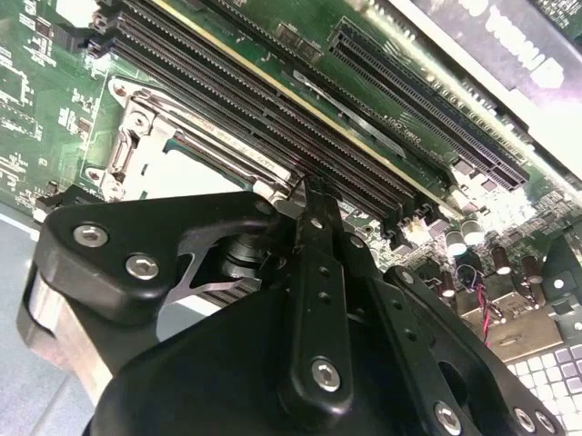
distance from camera to the point at (71, 213):
7.2 centimetres.
distance from camera to the point at (463, 278):
16.9 centimetres.
distance from camera to the point at (519, 117):
6.1 centimetres.
distance from camera to the cover at (137, 154):
15.9 centimetres.
distance from camera to the point at (79, 391):
18.1 centimetres.
distance from camera to the point at (112, 160):
16.6 centimetres.
